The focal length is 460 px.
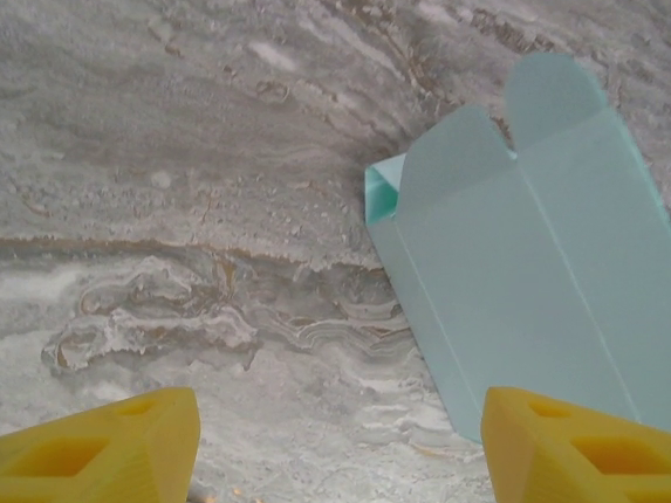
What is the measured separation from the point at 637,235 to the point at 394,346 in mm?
172

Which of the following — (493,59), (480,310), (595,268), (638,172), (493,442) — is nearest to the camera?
(493,442)

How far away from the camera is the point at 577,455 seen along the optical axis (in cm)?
6.4

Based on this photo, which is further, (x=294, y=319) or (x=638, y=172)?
(x=294, y=319)

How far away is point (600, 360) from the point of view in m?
0.18

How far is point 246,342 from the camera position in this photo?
0.855 feet

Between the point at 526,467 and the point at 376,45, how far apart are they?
12.82 inches

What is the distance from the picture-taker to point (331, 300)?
28.6 centimetres

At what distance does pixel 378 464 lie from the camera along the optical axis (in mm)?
279

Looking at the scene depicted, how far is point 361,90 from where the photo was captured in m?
0.33

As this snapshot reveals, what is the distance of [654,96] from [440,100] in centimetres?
28.7

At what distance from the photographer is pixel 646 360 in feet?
0.54

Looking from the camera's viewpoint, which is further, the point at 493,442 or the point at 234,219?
the point at 234,219

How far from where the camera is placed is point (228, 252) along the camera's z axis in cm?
26.6

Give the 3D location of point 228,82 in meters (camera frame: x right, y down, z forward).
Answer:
(-0.067, -0.106, 0.285)

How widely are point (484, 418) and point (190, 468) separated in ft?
0.20

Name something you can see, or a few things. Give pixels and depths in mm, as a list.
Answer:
- paper box (539, 275): 192 mm
- table (164, 193): 257 mm

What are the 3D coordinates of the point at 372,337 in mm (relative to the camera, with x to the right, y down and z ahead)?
(24, 54, 293)
